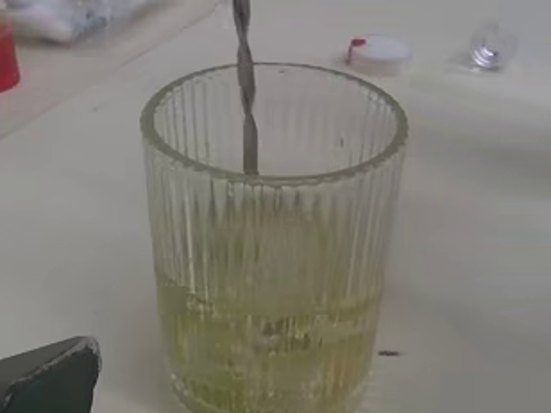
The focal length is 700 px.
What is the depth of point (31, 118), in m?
0.369
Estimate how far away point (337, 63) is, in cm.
42.9
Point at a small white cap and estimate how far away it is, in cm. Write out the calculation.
Position in the image: (372, 54)
Opposite edges: (347, 56), (410, 56)
Size in pixels = 410 - 347 = 63 px
True size ≈ 3.8 cm
Depth = focal length · true size / size in pixels = 700 · 3.8 / 63 = 42.2 cm
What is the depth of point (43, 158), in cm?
33.8
